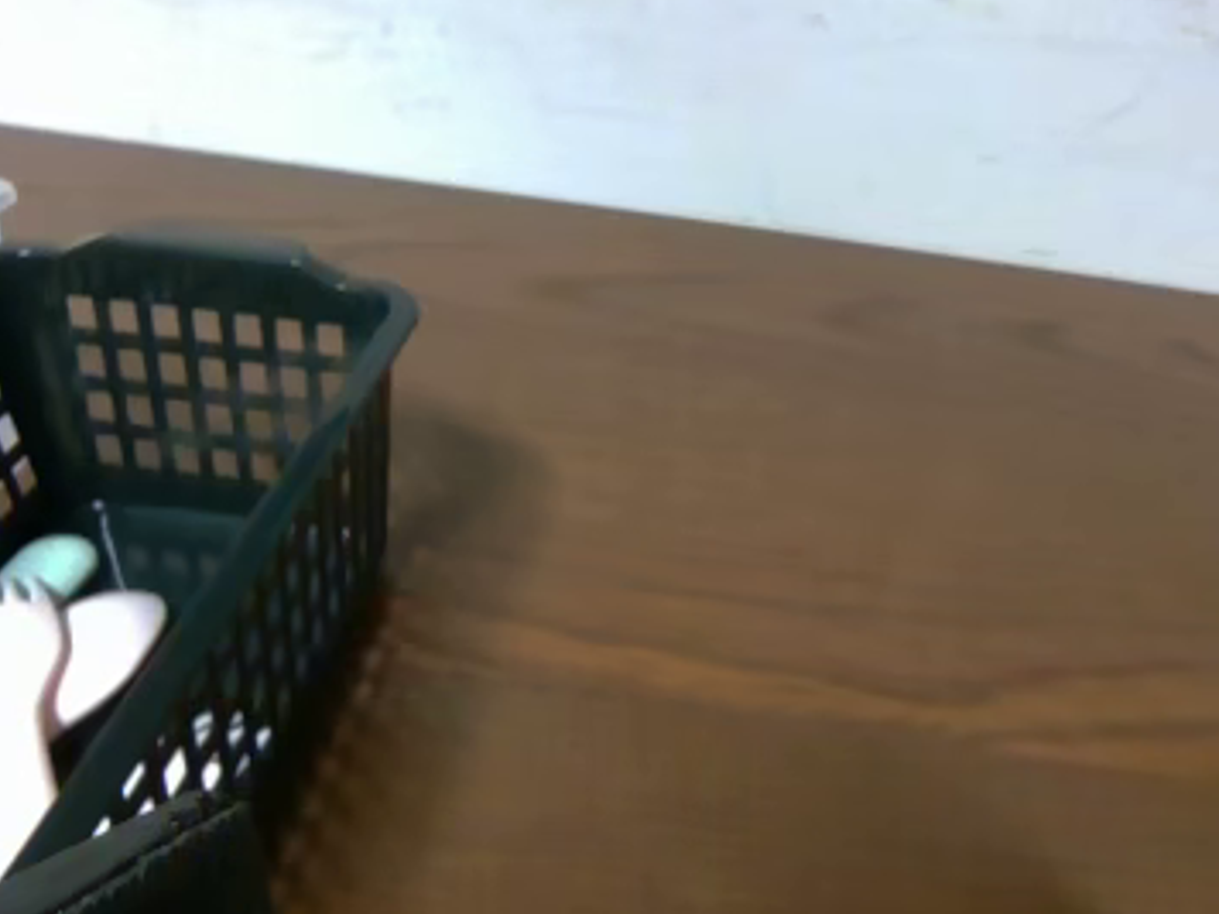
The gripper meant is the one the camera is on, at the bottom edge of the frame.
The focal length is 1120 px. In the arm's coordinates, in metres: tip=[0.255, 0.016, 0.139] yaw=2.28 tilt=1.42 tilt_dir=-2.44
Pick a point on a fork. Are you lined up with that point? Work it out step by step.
Fork: pixel (5, 631)
Where the gripper would land if lowered vertically: below the picture
Offset right in the picture ≈ -0.190 m
Offset up in the picture ≈ 0.151 m
Picture right, in the arm's axes = (cos(yaw), sin(yaw)) = (cos(2.28), sin(2.28)) = (-0.651, 0.759)
Picture up, in the arm's axes = (-sin(yaw), cos(yaw)) = (-0.759, -0.651)
Move = offset right · picture right + offset up · picture up = -0.190 · (-0.651, 0.759) + 0.151 · (-0.759, -0.651) = (0.009, -0.243) m
New position = tip + move = (0.255, 0.016) + (0.009, -0.243) = (0.264, -0.227) m
Distance to move = √(0.009² + (-0.243)²) = 0.243 m
Lined up (within 0.02 m)? 0.243 ≥ 0.02, so no
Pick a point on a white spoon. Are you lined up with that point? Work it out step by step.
White spoon: pixel (118, 617)
Where the gripper would land if lowered vertically: below the picture
Offset right in the picture ≈ -0.173 m
Offset up in the picture ≈ 0.170 m
Picture right, in the arm's axes = (cos(yaw), sin(yaw)) = (cos(2.28), sin(2.28)) = (-0.651, 0.759)
Picture up, in the arm's axes = (-sin(yaw), cos(yaw)) = (-0.759, -0.651)
Move = offset right · picture right + offset up · picture up = -0.173 · (-0.651, 0.759) + 0.170 · (-0.759, -0.651) = (-0.016, -0.242) m
New position = tip + move = (0.255, 0.016) + (-0.016, -0.242) = (0.239, -0.226) m
Distance to move = √((-0.016)² + (-0.242)²) = 0.243 m
Lined up (within 0.02 m)? 0.243 ≥ 0.02, so no
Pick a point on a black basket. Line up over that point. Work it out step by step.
Black basket: pixel (118, 391)
Where the gripper would land if lowered vertically: below the picture
Offset right in the picture ≈ -0.193 m
Offset up in the picture ≈ 0.231 m
Picture right, in the arm's axes = (cos(yaw), sin(yaw)) = (cos(2.28), sin(2.28)) = (-0.651, 0.759)
Picture up, in the arm's axes = (-sin(yaw), cos(yaw)) = (-0.759, -0.651)
Move = offset right · picture right + offset up · picture up = -0.193 · (-0.651, 0.759) + 0.231 · (-0.759, -0.651) = (-0.050, -0.297) m
New position = tip + move = (0.255, 0.016) + (-0.050, -0.297) = (0.205, -0.281) m
Distance to move = √((-0.050)² + (-0.297)²) = 0.301 m
Lined up already (within 0.02 m)? 0.301 ≥ 0.02, so no
